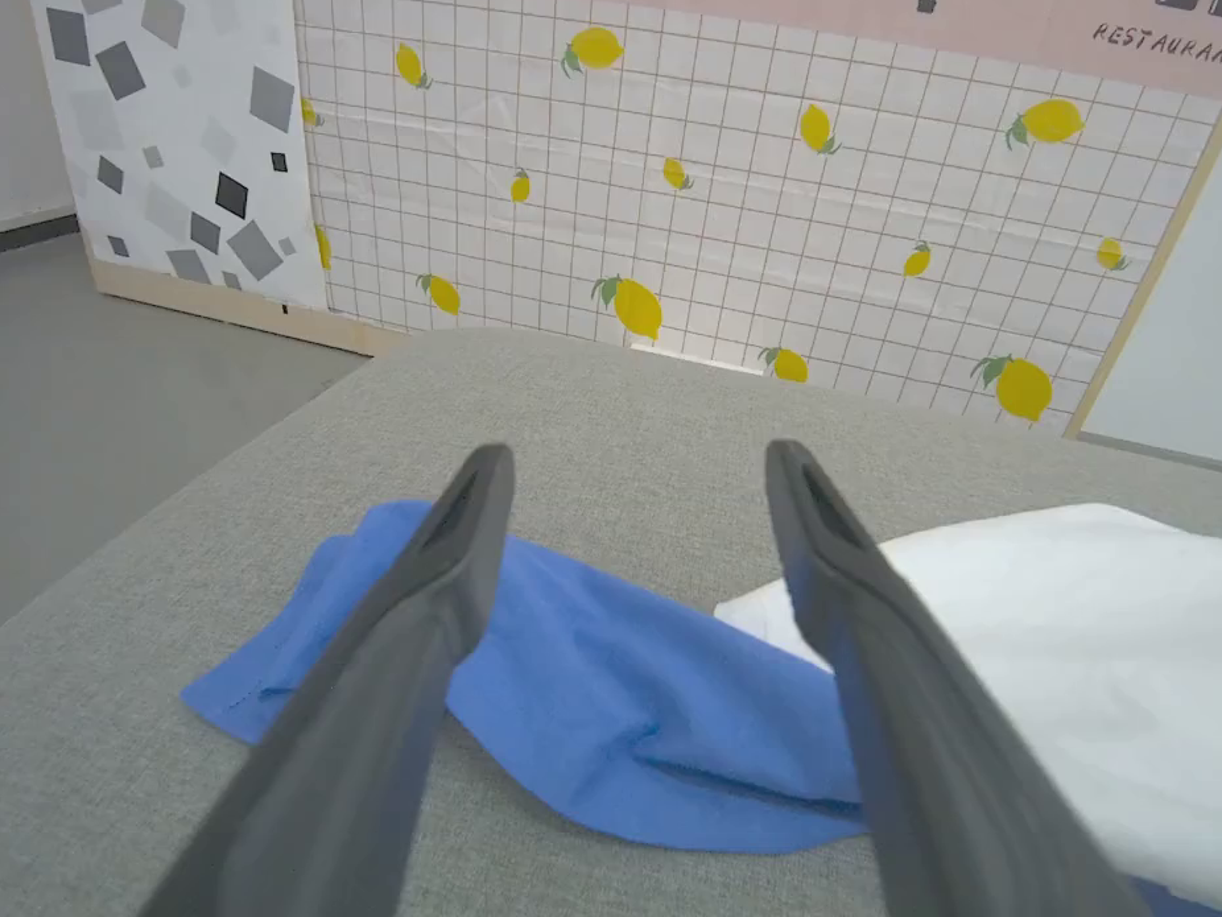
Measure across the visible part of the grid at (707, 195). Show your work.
True size ~ 123.0 cm
Opposite edges: (311, 133), (1147, 265)
Apparent size = sqrt((1147 - 311)**2 + (265 - 133)**2) = 846 px
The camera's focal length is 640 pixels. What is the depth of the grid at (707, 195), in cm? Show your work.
Distance from the camera = focal length * true size / apparent size = 640 * 123.0 / 846 = 93.0 cm
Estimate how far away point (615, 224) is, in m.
0.98
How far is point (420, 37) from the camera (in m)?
0.91
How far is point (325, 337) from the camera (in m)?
1.22
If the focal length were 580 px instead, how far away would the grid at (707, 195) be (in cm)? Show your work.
Distance from the camera = focal length * true size / apparent size = 580 * 123.0 / 846 = 84.3 cm
